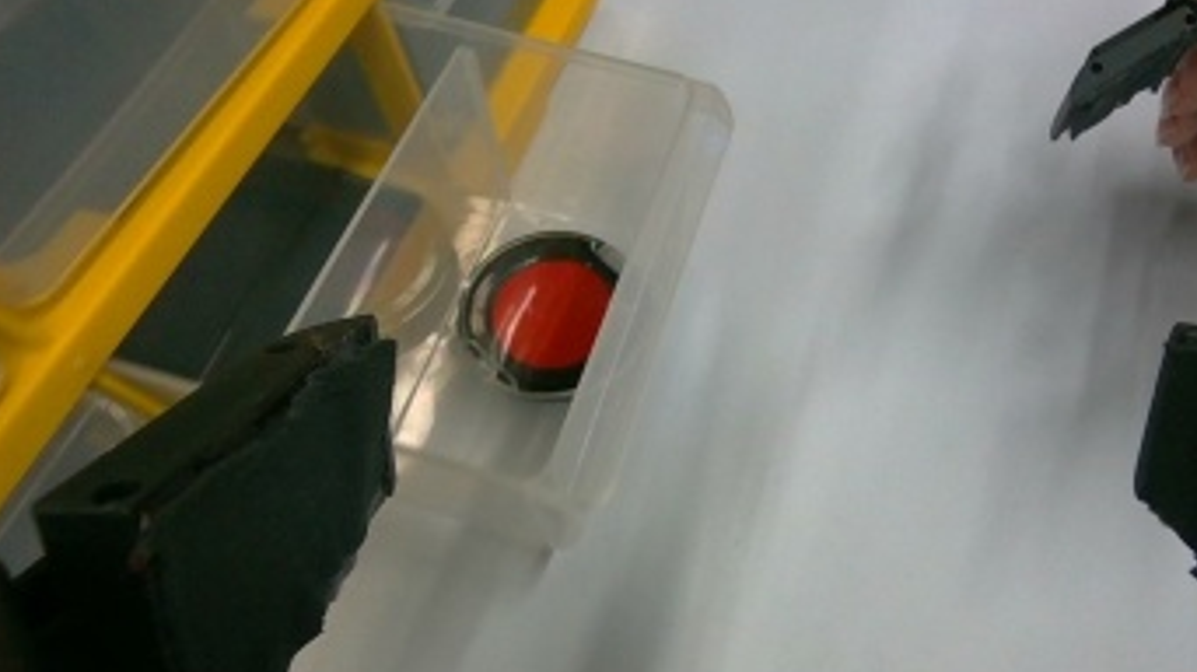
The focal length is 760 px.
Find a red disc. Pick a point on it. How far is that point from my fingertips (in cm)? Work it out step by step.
Where the fingertips would meet: at (762, 362), depth ≈ 11.2 cm
Red disc: at (551, 302), depth ≈ 25.1 cm
Ahead = object depth - fingertip depth = 25.1 - 11.2 = 13.9 cm
Right of the fingertips ≈ -5.6 cm
Down from the fingertips ≈ -1.2 cm
Distance = √(ahead² + right² + down²) = √(13.9² + (-5.6)² + (-1.2)²) = 15.0 cm
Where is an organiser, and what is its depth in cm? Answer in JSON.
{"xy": [603, 152], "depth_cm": 24.0}
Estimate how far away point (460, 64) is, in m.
0.21
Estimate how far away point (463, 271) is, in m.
0.27
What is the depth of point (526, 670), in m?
0.23
